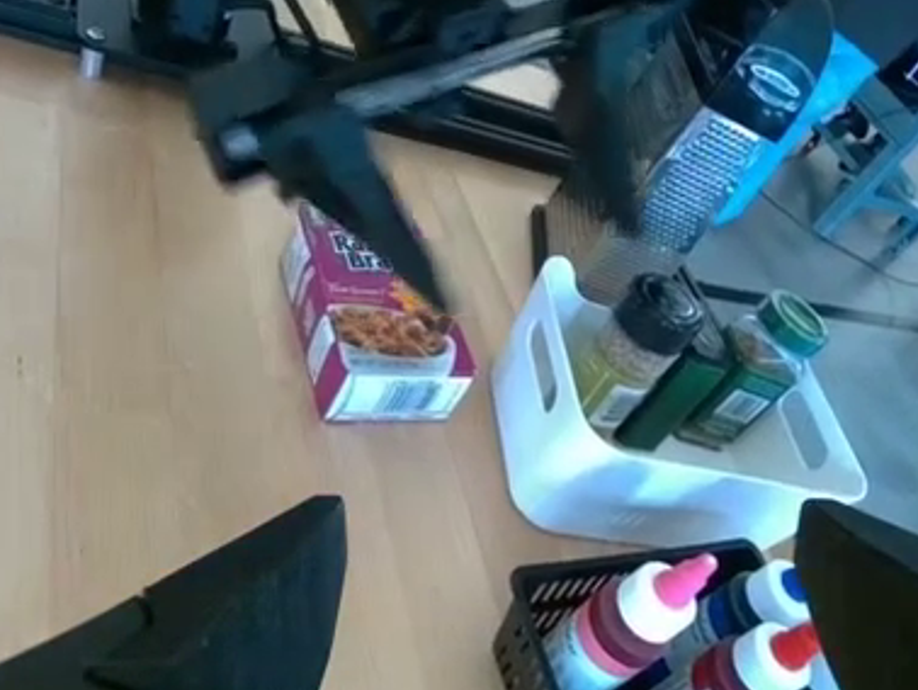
how far forward along the tool axis is the pink packet at <370, 319> relative to the finger tips
[centimetres] Leave out the unit. 29.5
distance left right from fingers to the pink packet at <370, 319> in centimetres? Leave out the unit. Use signs: + is right. -8.0
